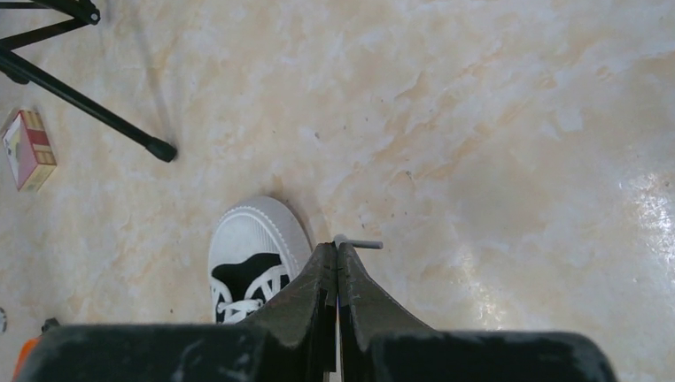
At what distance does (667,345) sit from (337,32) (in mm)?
295

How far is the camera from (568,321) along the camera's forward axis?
222 millimetres

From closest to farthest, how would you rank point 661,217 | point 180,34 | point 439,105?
point 661,217 < point 439,105 < point 180,34

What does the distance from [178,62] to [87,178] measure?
0.666 ft

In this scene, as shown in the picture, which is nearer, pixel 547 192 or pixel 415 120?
pixel 547 192

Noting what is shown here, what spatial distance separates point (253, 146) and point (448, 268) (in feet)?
0.65

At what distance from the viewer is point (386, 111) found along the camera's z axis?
0.930ft

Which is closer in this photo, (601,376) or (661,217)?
(601,376)

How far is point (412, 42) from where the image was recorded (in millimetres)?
275

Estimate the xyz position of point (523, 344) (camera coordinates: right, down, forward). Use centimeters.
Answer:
(1.6, 1.3, 3.2)

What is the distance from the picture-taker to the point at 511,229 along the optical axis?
0.786 ft

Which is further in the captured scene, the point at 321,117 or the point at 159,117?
the point at 159,117

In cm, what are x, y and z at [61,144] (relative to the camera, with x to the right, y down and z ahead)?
(-36.2, -6.1, 50.8)

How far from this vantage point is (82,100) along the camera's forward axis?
34.5cm

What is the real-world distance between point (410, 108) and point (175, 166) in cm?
25.2

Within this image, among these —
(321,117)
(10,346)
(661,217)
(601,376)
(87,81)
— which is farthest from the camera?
(10,346)

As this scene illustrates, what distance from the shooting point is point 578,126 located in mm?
223

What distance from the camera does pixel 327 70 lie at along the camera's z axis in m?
0.31

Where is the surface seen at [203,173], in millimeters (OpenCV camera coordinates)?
(-130, -17, 376)

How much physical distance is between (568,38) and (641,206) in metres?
0.11

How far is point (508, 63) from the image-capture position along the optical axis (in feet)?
0.80

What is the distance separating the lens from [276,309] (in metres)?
0.08

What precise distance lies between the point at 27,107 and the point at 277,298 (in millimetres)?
646
